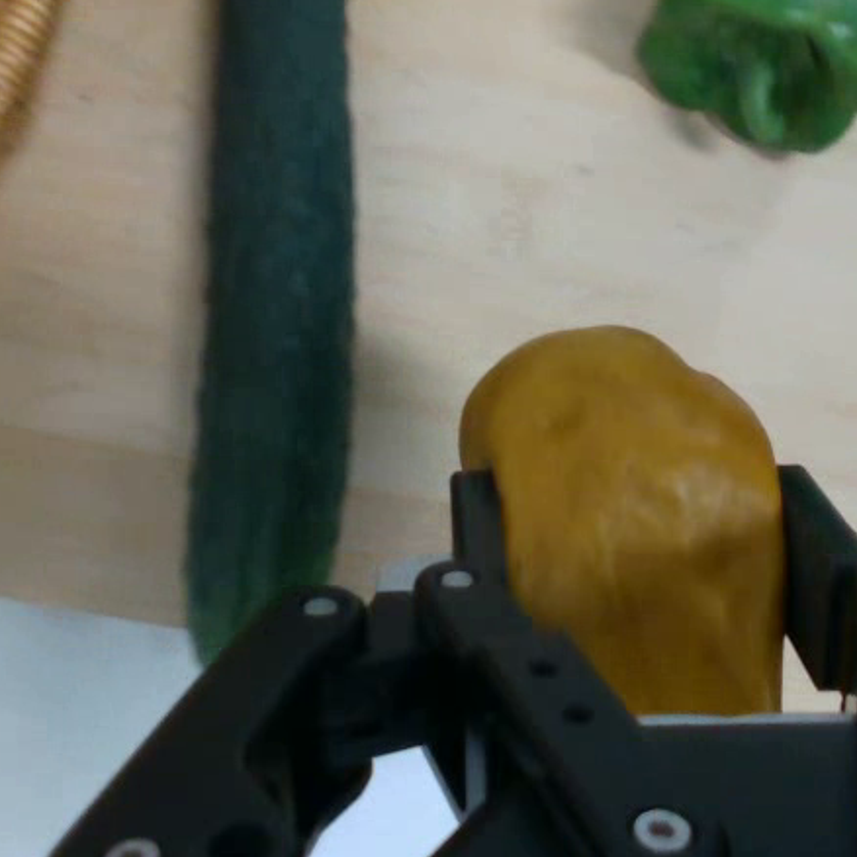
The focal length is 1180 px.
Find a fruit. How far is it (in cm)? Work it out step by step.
Pixel: (644, 517)
Edge pixels: (503, 521), (781, 521)
Span in the image = 781 − 503 = 278 px
Physical span ≈ 4.0 cm
Distance from the camera = focal length × physical span / span in the image = 1180 × 4.0 / 278 = 17.0 cm
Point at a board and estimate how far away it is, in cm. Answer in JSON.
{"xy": [595, 224], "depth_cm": 33.7}
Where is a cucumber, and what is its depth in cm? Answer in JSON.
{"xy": [276, 302], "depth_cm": 29.3}
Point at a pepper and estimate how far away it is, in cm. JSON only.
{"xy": [785, 16], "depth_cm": 28.1}
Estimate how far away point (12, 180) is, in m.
0.327
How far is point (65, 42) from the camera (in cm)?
33.3
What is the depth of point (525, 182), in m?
0.337
